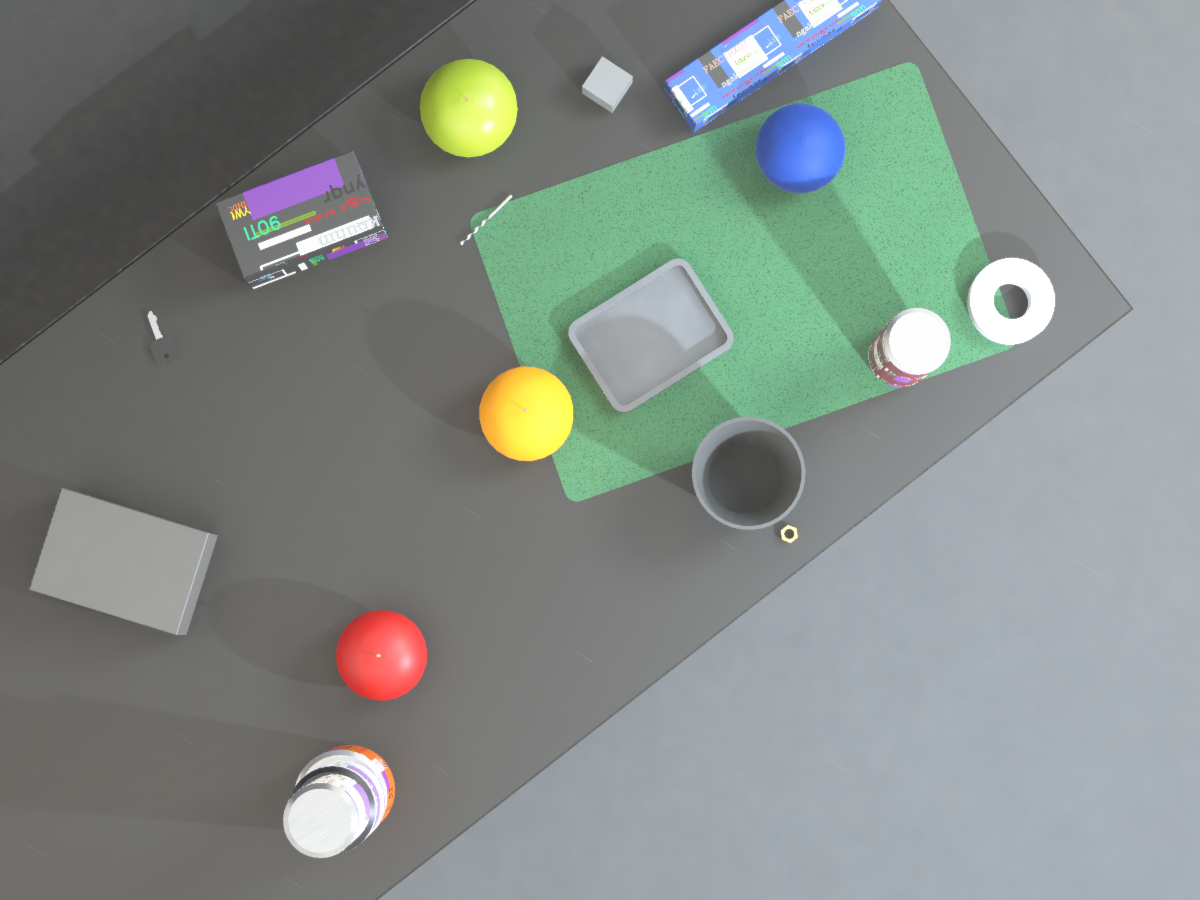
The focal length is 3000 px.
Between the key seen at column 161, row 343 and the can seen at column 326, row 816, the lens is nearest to the can.
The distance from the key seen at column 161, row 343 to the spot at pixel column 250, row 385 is 8 centimeters.
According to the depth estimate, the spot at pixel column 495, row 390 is 245 centimeters from the camera.
